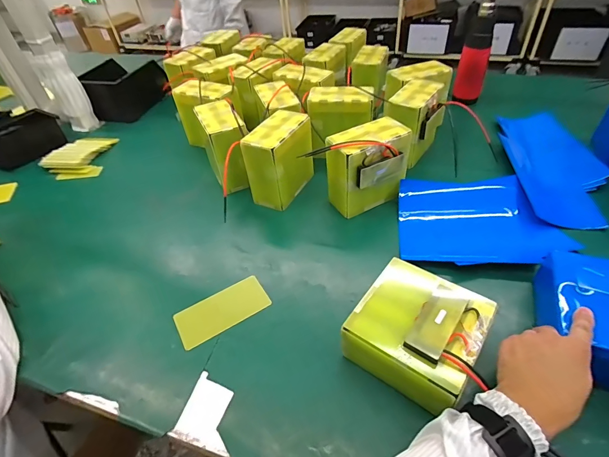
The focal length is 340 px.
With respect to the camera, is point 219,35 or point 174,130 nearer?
point 174,130

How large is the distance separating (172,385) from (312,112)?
57.3cm

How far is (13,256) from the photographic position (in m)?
0.64

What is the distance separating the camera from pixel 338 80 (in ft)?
3.27

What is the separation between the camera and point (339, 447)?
15.25 inches

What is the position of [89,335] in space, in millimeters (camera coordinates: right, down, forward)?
(-319, 158, 524)

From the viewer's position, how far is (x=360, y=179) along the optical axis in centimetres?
59.5

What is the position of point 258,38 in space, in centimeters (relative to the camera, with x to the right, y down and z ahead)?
(-14.2, -59.1, 105.7)

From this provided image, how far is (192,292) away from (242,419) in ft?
0.73

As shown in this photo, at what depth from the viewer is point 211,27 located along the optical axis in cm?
166.9

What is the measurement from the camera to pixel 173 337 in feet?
1.68

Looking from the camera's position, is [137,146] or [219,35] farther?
[219,35]

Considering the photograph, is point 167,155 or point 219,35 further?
point 219,35

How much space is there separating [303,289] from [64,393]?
34.2 centimetres

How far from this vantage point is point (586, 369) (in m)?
0.33

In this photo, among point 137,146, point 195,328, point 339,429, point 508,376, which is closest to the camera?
point 508,376

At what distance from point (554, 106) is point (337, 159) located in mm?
826

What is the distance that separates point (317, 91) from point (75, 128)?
0.72 m

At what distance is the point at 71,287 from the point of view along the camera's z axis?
590mm

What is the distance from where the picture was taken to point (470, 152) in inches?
27.60

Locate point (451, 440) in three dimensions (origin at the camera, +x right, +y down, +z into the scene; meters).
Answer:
(0.134, 0.193, 0.311)

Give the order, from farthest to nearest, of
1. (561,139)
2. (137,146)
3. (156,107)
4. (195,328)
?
(156,107) > (137,146) > (561,139) > (195,328)

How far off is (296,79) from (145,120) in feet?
1.65
